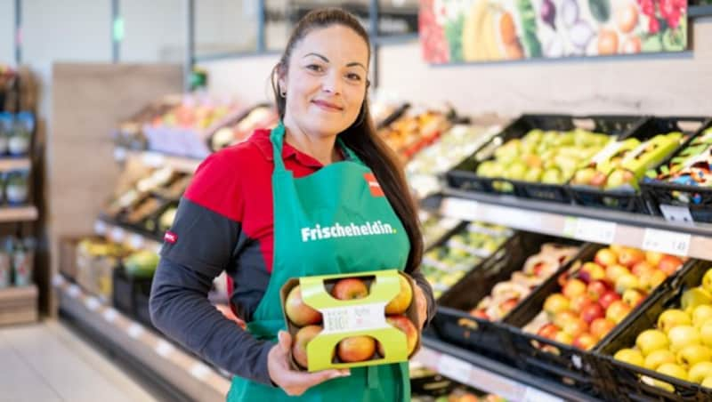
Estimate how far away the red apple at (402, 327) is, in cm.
171.2
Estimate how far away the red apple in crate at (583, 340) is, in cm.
284.5
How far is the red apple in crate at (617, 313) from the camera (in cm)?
290.6
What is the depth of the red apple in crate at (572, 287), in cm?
309.0
